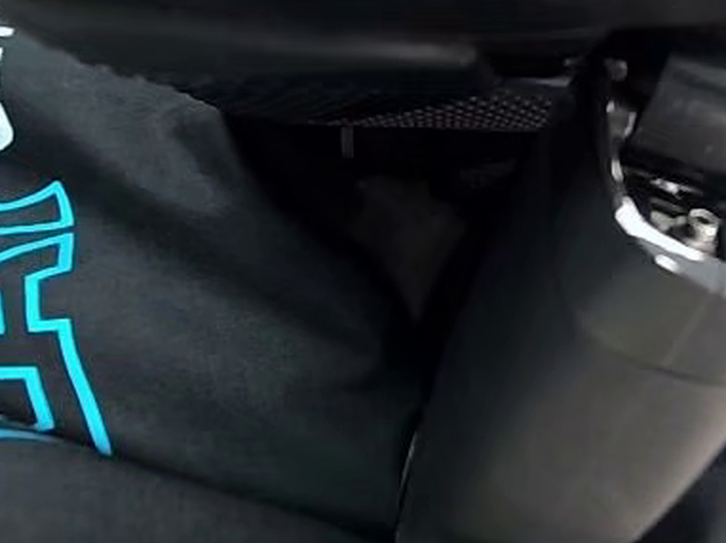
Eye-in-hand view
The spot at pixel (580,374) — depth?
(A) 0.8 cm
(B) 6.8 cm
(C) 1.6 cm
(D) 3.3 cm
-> (B)
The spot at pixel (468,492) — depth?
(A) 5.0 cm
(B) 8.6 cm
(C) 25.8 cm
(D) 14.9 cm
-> (B)
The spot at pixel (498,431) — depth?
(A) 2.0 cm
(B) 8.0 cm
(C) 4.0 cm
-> (B)
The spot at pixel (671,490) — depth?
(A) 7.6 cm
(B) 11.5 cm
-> (A)
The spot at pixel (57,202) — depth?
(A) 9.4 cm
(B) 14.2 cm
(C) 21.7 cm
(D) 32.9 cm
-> (B)
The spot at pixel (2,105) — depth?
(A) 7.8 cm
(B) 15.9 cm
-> (B)
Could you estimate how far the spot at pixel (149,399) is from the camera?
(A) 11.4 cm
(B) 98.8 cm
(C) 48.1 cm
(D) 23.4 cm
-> (A)
